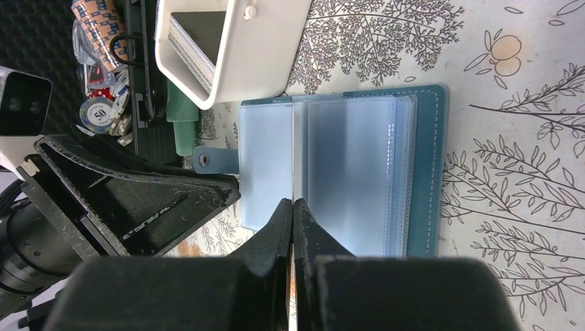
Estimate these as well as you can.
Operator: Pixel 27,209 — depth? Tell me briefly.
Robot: Depth: 19.9 cm.
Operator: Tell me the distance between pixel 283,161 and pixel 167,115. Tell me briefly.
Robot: That's roughly 15.7 cm.
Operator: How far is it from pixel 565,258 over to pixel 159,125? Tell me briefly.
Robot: Estimated: 33.8 cm.
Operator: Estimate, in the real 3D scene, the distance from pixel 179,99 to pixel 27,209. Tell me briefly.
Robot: I get 14.7 cm.
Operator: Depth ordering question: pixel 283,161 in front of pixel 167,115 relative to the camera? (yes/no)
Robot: yes
